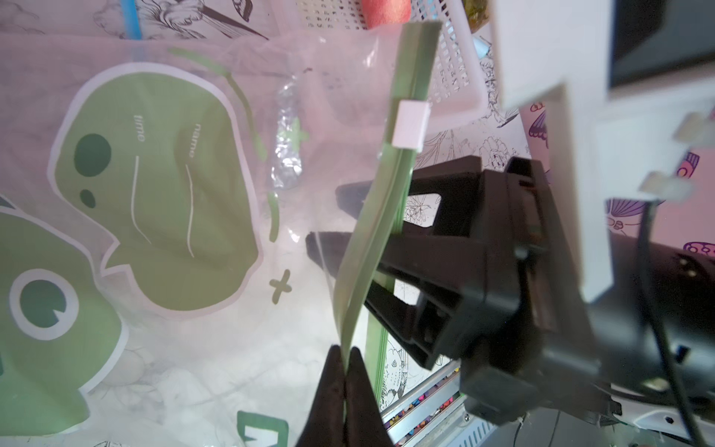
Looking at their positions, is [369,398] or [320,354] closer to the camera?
[369,398]

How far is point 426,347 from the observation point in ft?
0.35

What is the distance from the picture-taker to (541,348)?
0.221 ft

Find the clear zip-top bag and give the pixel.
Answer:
[216,368]

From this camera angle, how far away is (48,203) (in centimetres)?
20.3

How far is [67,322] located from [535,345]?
1.021ft

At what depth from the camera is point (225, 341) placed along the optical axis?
0.26 meters

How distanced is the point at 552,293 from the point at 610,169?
37 mm

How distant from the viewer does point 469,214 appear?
132mm

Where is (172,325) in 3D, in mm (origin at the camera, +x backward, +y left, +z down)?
(-238, 165, 94)

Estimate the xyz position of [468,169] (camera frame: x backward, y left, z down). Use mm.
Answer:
(-127, -62, -23)

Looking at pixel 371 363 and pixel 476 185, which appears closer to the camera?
pixel 476 185

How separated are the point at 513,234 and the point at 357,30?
405mm

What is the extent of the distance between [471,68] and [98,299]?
48.7cm

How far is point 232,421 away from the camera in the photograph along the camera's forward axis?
9.85 inches

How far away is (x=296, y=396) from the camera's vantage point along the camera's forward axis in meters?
0.28

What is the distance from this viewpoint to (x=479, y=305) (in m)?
0.08

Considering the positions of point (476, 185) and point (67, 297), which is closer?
point (476, 185)
